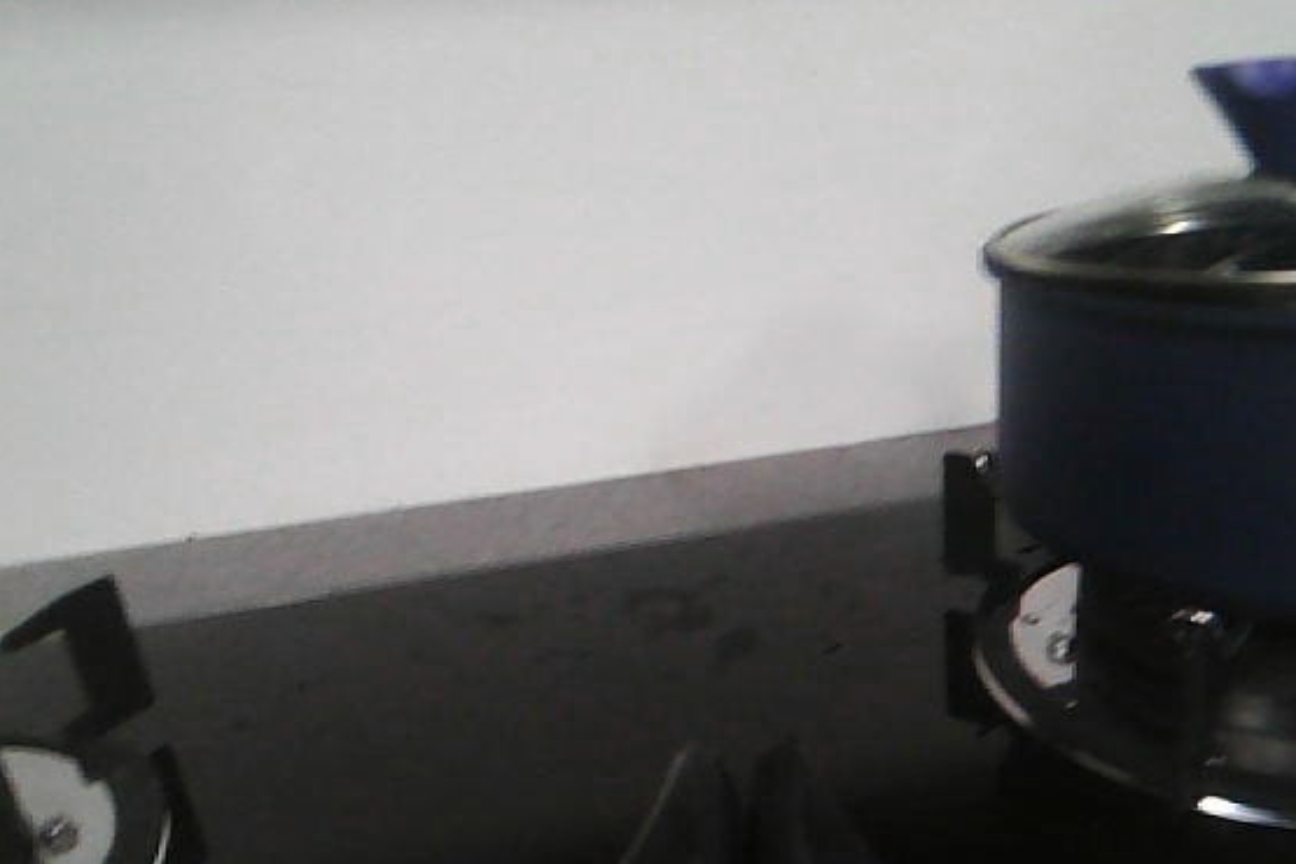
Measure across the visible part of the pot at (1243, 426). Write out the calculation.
Real size: about 14.9 cm
Edges: (1237, 64), (1237, 610)
Size in the image = 610 - 64 = 546 px
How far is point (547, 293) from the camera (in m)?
0.558
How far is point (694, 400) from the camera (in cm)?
59.6
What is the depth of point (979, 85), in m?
0.563
